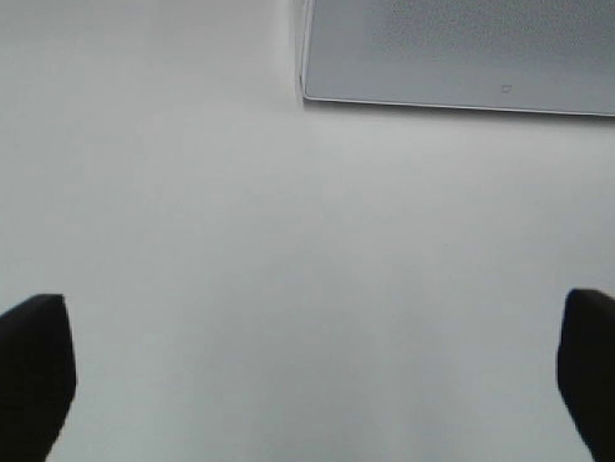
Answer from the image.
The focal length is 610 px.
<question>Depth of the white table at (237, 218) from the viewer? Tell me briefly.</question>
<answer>In camera coordinates, the white table at (237, 218) has a depth of 0.445 meters.</answer>
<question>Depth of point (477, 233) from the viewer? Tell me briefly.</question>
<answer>In camera coordinates, point (477, 233) has a depth of 0.451 meters.</answer>
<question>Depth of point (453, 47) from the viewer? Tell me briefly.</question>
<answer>In camera coordinates, point (453, 47) has a depth of 0.471 meters.</answer>
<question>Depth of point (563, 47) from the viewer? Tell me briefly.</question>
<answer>In camera coordinates, point (563, 47) has a depth of 0.472 meters.</answer>
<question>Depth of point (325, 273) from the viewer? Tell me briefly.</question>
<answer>In camera coordinates, point (325, 273) has a depth of 0.421 meters.</answer>
